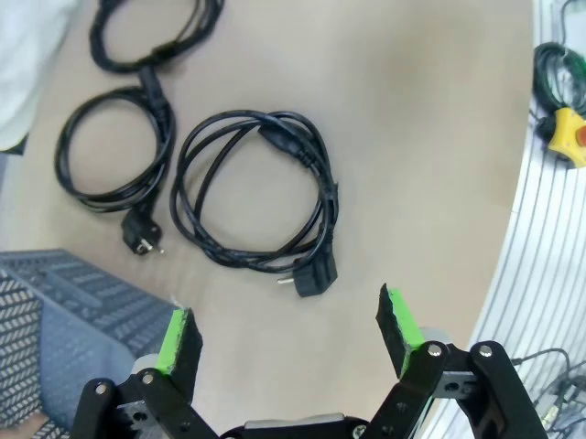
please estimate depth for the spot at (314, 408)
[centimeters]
32.7 cm.

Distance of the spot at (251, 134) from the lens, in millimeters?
318 mm.

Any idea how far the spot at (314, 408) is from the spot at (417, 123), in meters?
0.321 m.

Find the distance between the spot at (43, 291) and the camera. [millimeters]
213 mm.

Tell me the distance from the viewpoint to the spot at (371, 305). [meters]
0.319 m.

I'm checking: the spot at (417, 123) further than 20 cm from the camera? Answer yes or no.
Yes.

